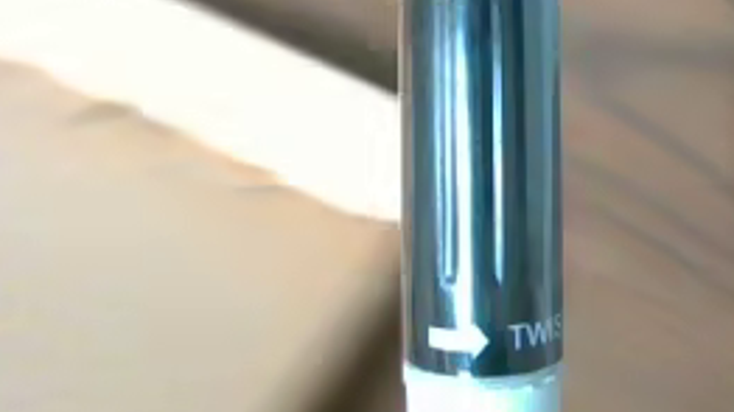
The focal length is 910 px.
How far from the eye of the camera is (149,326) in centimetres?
24.5

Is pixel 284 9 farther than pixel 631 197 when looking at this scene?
Yes

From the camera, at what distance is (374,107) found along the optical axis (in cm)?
27.9

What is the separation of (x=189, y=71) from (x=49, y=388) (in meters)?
0.12

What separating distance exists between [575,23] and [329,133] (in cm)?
10.0

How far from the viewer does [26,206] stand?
10.73 inches

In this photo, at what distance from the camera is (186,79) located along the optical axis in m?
0.30

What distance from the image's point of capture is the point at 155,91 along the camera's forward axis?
0.31 metres

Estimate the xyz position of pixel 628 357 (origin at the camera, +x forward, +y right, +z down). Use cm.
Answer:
(28.9, 8.6, 5.0)

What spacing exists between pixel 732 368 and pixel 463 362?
0.24 meters

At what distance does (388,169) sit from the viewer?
28.3 centimetres

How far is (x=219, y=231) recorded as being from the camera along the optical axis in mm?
279

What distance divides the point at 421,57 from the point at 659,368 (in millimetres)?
237

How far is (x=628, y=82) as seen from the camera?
31.1 cm

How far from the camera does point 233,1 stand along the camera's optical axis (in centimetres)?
33.6

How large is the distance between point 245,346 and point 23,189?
84 millimetres

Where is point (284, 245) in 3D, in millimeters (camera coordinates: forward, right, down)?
(280, -24, 12)

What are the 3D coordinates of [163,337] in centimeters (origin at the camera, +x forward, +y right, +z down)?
(24.3, -5.1, 3.4)

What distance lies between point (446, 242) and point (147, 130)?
0.25m
